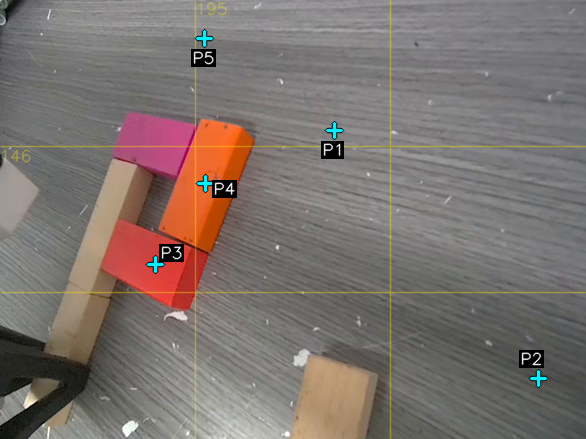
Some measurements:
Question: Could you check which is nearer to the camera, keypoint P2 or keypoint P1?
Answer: Of keypoint P2 and keypoint P1, nearest the camera position is keypoint P2.

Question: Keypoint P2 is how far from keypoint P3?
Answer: Going straight from keypoint P3 to keypoint P2 covers 6.5 inches.

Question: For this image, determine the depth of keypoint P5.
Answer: The distance between the camera and keypoint P5 comes out to 9.8 inches.

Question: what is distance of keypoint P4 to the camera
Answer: Seen from the camera, keypoint P4 lies at a depth of 7.8 inches.

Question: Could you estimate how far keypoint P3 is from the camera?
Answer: In this image, the depth of keypoint P3 is roughly 7.8 inches.

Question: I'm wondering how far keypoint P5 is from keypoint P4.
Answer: Keypoint P5 lies at a distance from keypoint P4 of about 4.0 inches.

